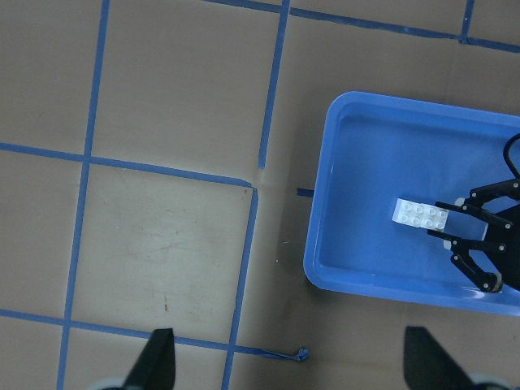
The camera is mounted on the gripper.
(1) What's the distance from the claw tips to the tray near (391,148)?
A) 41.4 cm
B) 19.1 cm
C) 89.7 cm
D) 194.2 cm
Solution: A
